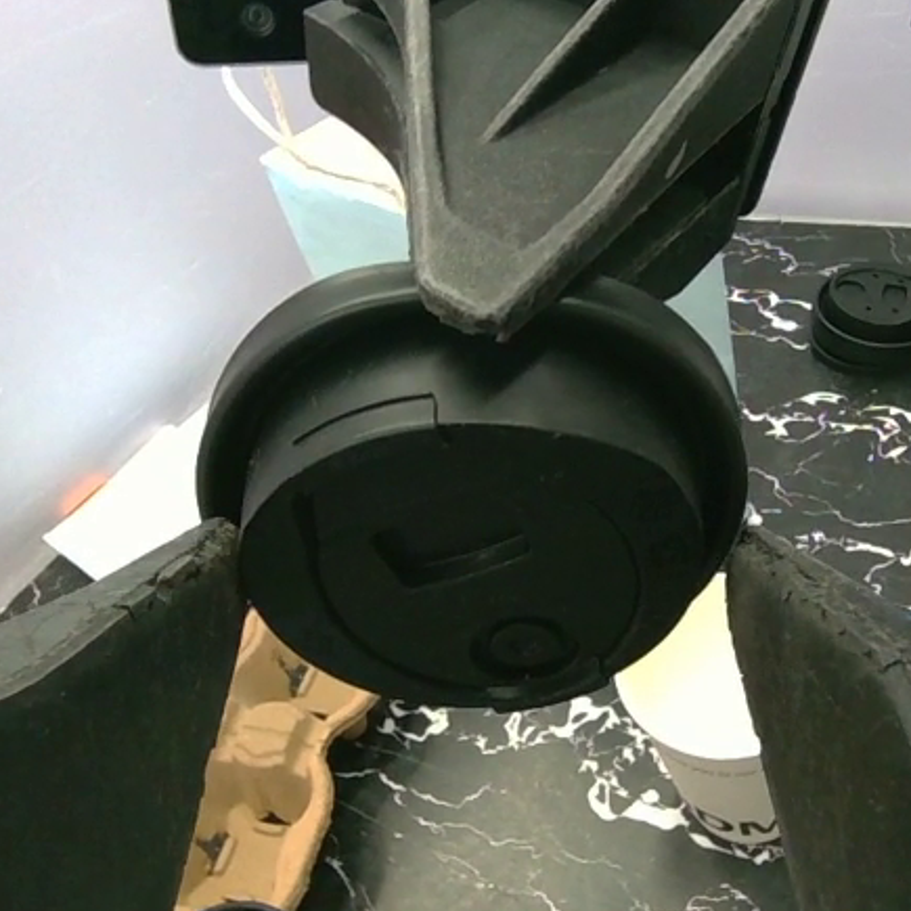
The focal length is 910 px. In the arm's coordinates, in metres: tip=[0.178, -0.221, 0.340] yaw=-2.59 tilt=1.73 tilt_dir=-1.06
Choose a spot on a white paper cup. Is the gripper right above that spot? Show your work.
White paper cup: at (679, 690)
Spot straight below the gripper: (484, 539)
Gap right in the image ≈ 0.021 m
Gap up in the image ≈ 0.107 m (measured in the arm's xy plane; from this camera angle, the point appears below the landing spot)
Image right, in the arm's axes = (cos(yaw), sin(yaw)) = (cos(-2.59), sin(-2.59)) = (-0.852, -0.524)
Image up, in the arm's axes = (-sin(yaw), cos(yaw)) = (0.524, -0.852)
Move = gap right × image right + gap up × image up = 0.021 × (-0.852, -0.524) + 0.107 × (0.524, -0.852) = (0.038, -0.102) m
New position = tip + move = (0.178, -0.221) + (0.038, -0.102) = (0.216, -0.323) m
Length of the move = √(0.038² + (-0.102)²) = 0.109 m
Lined up (within 0.02 m)? 0.109 ≥ 0.02, so no
